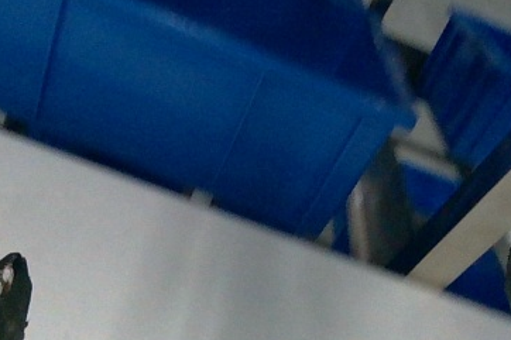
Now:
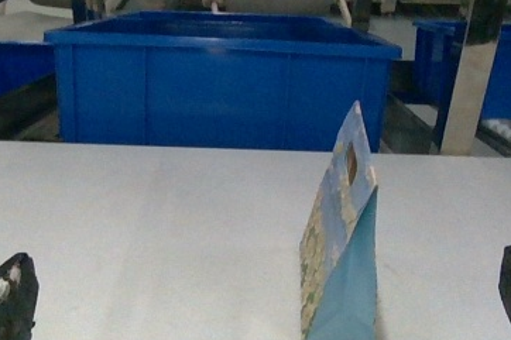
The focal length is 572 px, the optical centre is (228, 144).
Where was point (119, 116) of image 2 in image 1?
[2, 73]
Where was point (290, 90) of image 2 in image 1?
[246, 120]
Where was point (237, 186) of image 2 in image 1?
[112, 266]
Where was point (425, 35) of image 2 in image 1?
[457, 33]
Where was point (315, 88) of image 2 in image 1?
[281, 127]
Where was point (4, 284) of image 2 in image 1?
on the gripper
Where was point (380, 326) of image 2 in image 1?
out of view
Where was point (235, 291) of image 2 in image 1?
out of view
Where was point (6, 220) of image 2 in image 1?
out of view
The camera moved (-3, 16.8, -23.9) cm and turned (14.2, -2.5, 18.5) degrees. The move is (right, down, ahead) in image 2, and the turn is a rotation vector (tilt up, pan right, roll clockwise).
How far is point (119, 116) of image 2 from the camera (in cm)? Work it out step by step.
Match in image 1: (2, 73)
Lens distortion: small
With the camera's turn undone = (2, 73) rotated by (-14.2, 2.5, -18.5) degrees = (39, 285)
Parallax in y = 285 − 116 = 169 px
Pixels from centre = 285 − 144 = 141 px
Depth = (focal length × move down − pixels from centre × move ahead) / parallax = (572 × 16.8 − 141 × (-23.9)) / 169 = (9609.6 − (-3369.9)) / 169 = 12979.5 / 169 = 76.8 cm
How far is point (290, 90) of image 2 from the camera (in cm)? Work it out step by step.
Match in image 1: (246, 120)
Lens distortion: small
With the camera's turn undone = (246, 120) rotated by (-14.2, 2.5, -18.5) degrees = (286, 252)
Parallax in y = 252 − 90 = 162 px
Pixels from centre = 252 − 144 = 108 px
Depth = (focal length × move down − pixels from centre × move ahead) / parallax = (572 × 16.8 − 108 × (-23.9)) / 162 = (9609.6 − (-2581.2)) / 162 = 12190.8 / 162 = 75.3 cm
